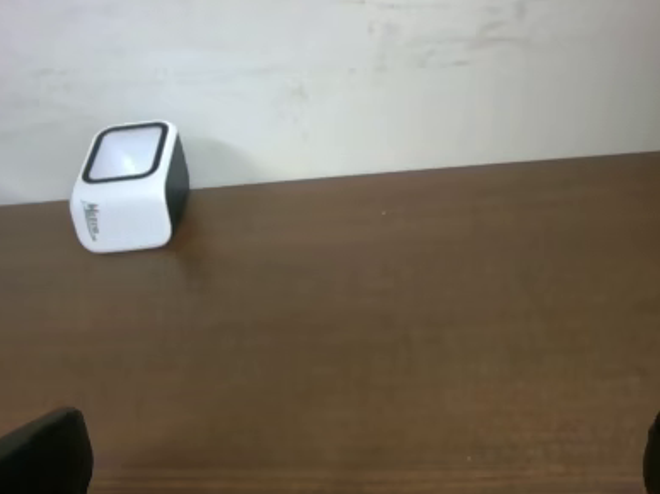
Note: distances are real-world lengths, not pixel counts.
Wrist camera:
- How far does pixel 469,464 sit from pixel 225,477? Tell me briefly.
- Taking depth into account, pixel 225,477 and pixel 469,464 are 13.0cm apart.
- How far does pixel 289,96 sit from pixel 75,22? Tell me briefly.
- Taking depth into account, pixel 75,22 and pixel 289,96 are 22.4cm apart.
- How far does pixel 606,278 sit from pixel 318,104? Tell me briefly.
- Taking depth into account, pixel 318,104 and pixel 606,278 are 34.0cm apart.
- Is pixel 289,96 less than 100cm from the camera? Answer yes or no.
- yes
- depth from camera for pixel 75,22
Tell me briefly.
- The distance between the lens and pixel 75,22 is 56.7cm.
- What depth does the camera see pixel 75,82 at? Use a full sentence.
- From where the picture was taken, pixel 75,82 is about 59.9cm away.
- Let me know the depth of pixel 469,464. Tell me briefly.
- Pixel 469,464 has a depth from the camera of 28.6cm.
